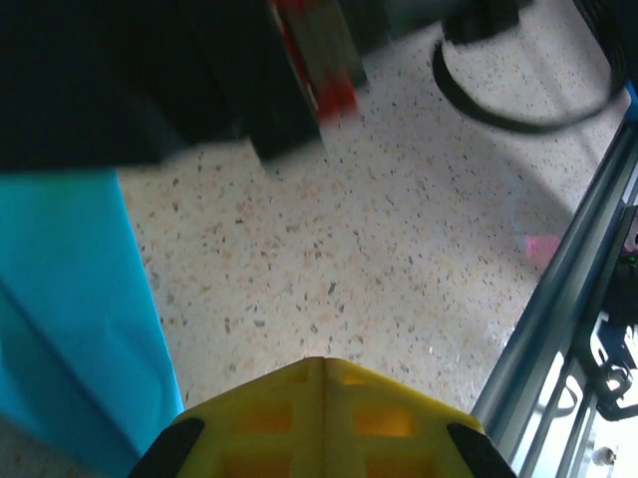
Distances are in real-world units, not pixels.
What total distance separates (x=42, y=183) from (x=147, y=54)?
0.062 m

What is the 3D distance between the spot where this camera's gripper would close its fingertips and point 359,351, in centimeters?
6.7

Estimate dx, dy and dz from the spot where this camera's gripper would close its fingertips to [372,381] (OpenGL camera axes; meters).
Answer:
(0.009, 0.006, 0.016)

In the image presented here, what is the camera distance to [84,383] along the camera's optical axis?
0.102 m

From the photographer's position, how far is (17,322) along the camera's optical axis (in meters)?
0.097

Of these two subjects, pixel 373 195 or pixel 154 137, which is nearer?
pixel 154 137

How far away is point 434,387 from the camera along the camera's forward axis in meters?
0.178

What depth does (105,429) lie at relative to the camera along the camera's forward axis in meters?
0.103

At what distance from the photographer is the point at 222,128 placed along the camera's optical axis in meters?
0.073

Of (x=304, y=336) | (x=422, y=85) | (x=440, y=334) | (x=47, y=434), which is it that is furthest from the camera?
(x=422, y=85)

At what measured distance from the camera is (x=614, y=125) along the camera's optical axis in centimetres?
39.6

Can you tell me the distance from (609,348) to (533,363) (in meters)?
0.090

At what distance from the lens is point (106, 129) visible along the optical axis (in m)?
0.066

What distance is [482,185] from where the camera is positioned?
233mm

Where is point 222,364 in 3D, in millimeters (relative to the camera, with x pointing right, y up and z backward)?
(-31, -41, -125)

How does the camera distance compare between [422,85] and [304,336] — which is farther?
[422,85]

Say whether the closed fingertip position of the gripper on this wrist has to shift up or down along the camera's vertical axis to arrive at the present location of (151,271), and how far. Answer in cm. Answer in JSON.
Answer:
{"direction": "up", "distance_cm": 2.4}

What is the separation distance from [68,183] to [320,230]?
3.43 inches

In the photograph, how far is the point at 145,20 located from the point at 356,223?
118 mm

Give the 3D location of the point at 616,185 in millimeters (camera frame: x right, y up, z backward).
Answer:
(290, 51, -374)

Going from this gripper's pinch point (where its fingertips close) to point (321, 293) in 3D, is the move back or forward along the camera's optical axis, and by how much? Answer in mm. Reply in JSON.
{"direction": "forward", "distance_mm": 59}

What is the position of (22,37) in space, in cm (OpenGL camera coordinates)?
(-4.6, 3.1, -6.0)

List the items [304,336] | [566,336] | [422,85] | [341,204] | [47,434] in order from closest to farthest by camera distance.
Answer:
[47,434] < [304,336] < [341,204] < [422,85] < [566,336]

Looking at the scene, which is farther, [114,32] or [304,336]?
[304,336]

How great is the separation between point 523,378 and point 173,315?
0.207 metres

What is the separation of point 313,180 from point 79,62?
0.104m

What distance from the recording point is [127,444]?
0.105 m
